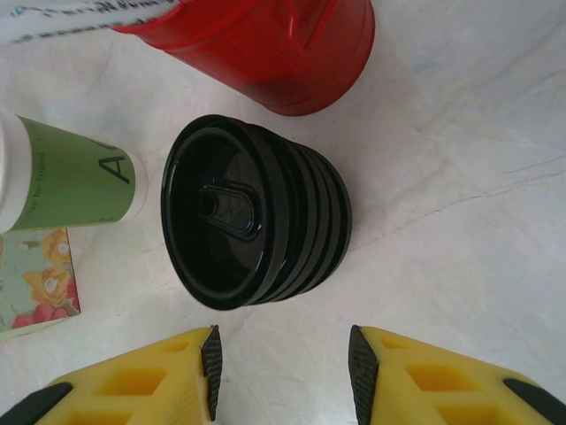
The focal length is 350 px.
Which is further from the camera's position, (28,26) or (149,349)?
(28,26)

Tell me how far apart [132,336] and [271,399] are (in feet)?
0.468

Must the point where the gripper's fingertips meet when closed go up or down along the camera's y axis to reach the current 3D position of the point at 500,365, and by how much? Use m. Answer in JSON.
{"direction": "down", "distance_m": 0.037}

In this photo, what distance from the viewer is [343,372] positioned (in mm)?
202

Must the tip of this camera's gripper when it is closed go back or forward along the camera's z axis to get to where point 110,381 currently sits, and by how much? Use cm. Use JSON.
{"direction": "back", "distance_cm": 2.7}

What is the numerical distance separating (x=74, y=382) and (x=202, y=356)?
0.079ft

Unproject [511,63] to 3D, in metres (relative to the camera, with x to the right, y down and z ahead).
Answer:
(0.111, -0.072, 0.165)

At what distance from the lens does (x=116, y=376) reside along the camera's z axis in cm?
6.8

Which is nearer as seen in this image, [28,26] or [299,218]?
[28,26]

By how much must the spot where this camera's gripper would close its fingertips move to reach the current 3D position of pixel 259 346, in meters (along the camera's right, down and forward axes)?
(-0.014, 0.054, 0.139)

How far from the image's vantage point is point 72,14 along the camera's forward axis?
10.4cm

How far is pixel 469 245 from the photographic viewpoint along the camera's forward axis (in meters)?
0.171

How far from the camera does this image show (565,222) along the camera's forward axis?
153mm

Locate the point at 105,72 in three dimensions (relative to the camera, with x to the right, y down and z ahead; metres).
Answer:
(-0.167, -0.136, 0.331)

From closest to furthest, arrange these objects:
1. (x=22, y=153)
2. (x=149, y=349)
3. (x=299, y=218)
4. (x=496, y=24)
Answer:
(x=149, y=349) < (x=299, y=218) < (x=496, y=24) < (x=22, y=153)

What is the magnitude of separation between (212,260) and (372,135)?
4.49 inches

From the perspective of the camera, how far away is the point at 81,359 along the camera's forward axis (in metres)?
0.336

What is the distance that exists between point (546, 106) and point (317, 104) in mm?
112

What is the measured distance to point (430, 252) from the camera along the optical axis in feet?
0.592

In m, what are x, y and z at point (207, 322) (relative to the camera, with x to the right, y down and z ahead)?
(-0.053, 0.080, 0.256)

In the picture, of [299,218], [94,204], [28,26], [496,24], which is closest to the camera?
[28,26]

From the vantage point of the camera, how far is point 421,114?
0.607 ft

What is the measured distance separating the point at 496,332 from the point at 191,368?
157 millimetres

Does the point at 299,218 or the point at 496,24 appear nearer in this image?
the point at 299,218

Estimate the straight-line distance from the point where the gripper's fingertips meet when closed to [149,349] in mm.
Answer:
35

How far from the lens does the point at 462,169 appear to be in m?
0.174

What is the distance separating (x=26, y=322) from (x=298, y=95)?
30.1 cm
